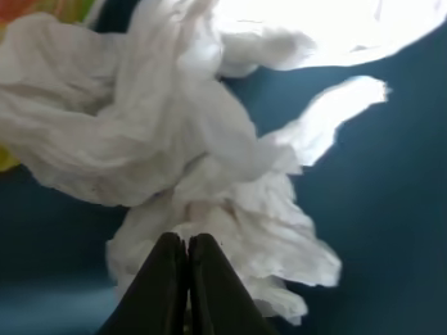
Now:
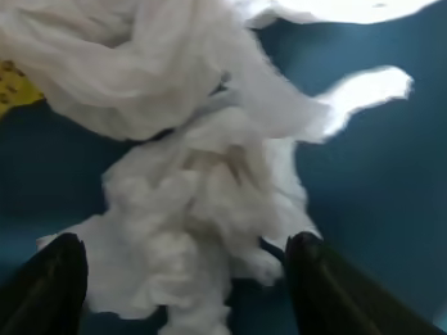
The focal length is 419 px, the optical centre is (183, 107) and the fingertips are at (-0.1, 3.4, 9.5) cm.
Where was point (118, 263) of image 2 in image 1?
out of view
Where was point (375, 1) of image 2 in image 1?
[355, 44]
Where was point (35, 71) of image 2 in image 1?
[16, 146]
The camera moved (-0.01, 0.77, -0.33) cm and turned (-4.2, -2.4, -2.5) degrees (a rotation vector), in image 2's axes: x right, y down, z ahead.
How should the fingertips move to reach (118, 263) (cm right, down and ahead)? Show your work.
Same point in image 1: out of view, so can't triangulate
Depth by eye ≈ 10.6 cm
Right of the camera = (x − centre x) × depth ÷ focal length = (118 − 183) × 10.6 ÷ 419 = -1.6 cm
Down from the camera = (y − centre y) × depth ÷ focal length = (263 − 107) × 10.6 ÷ 419 = 3.9 cm
Offset = (right, down, depth) − fingertips = (-1.6, 3.9, 10.6) − (-0.1, 3.4, 9.5) = (-1.5, 0.5, 1.1) cm
If I closed now, would that point be between the fingertips? maybe
